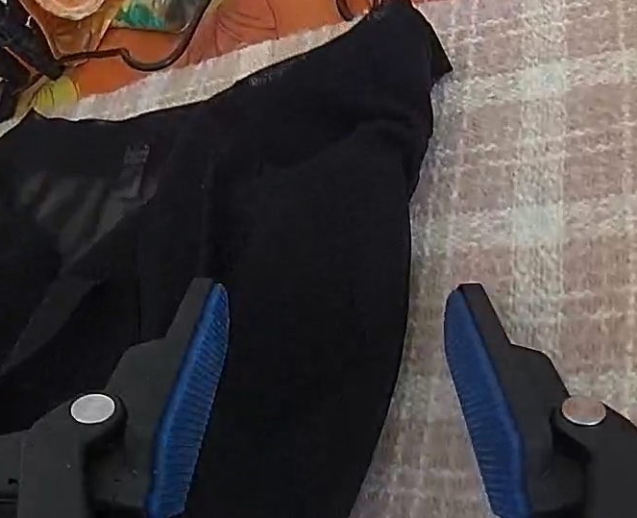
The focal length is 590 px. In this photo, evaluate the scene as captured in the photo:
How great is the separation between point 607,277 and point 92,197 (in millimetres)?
172

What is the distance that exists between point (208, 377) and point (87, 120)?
0.17m

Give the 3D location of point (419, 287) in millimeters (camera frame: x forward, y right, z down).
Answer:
(134, 23, 7)

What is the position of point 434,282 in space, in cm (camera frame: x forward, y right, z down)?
(13.2, 2.6, 0.6)

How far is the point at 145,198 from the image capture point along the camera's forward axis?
0.622 ft

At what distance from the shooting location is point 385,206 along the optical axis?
0.469ft

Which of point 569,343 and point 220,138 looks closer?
point 569,343

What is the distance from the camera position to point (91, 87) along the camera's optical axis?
0.782 ft

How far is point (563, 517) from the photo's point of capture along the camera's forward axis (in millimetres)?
70

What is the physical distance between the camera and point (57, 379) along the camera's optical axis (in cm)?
17.9

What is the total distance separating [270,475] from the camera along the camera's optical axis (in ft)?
0.44

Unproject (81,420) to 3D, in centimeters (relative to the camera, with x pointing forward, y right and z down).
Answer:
(7.9, -3.4, 2.4)

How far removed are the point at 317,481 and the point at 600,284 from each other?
2.97 inches

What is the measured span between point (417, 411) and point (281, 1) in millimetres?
145

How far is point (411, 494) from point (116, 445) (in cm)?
6.7

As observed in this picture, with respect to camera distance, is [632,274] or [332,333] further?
[332,333]

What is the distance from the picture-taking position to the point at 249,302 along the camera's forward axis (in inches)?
5.72

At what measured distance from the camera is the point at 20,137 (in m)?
0.25

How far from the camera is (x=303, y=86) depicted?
16.1 centimetres

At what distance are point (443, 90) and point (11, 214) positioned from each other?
18.1 cm

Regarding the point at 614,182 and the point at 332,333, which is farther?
the point at 332,333

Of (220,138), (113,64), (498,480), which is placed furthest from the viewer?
(113,64)

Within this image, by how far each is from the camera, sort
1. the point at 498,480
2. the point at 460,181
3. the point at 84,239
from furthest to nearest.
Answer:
the point at 84,239 > the point at 460,181 > the point at 498,480
